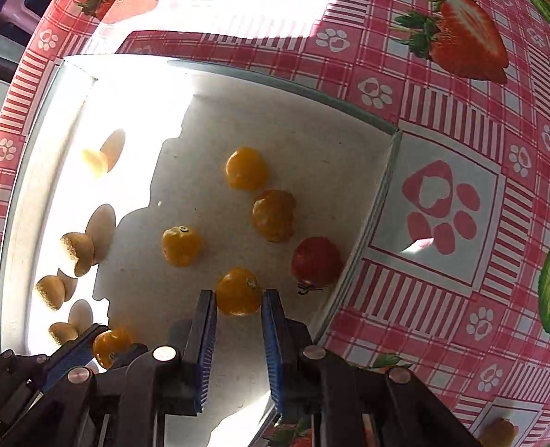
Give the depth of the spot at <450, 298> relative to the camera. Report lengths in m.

roughly 0.122 meters

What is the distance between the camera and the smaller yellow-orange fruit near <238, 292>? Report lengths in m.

roughly 0.120 meters

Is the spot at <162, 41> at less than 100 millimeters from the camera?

no

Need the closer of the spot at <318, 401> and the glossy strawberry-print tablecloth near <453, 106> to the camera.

the spot at <318, 401>

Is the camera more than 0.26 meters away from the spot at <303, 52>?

no

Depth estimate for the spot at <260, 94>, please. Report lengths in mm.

roughly 121 millimeters

